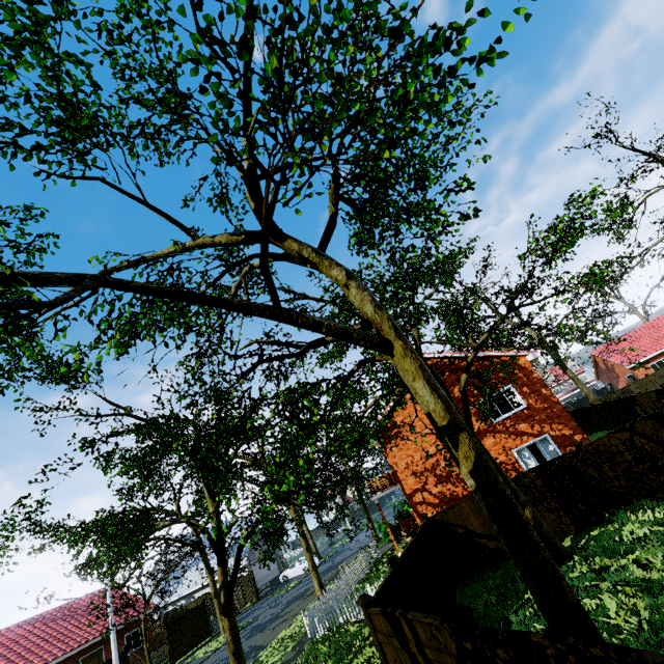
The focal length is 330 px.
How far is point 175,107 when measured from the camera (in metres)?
6.99

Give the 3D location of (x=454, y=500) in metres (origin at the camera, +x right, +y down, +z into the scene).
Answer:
(6.84, 9.39, 18.48)

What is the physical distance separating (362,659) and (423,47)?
51.0ft

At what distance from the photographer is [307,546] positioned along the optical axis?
76.1 ft

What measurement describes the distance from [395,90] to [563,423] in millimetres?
19445

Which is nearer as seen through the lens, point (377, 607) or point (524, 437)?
point (377, 607)

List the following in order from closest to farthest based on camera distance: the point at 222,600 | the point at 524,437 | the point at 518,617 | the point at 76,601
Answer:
the point at 518,617, the point at 222,600, the point at 524,437, the point at 76,601

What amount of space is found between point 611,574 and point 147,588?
52472mm

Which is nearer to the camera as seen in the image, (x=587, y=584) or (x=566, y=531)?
(x=587, y=584)

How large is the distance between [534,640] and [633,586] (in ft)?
23.3

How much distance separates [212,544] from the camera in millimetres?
14336

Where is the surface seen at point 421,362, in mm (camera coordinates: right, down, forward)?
(1538, 525, 5691)

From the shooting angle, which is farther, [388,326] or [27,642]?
[27,642]

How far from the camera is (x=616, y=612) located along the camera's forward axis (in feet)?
23.9

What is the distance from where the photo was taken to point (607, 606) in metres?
7.18

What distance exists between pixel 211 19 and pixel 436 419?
573 centimetres

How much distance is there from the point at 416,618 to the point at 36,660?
103ft

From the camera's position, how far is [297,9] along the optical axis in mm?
3652

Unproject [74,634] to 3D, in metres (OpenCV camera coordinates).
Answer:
(-19.06, 22.36, 24.55)

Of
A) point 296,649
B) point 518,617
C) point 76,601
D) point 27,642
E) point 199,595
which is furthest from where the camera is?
point 199,595

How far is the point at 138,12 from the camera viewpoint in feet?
19.2

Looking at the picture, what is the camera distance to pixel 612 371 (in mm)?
40906

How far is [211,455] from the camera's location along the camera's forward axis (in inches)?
525
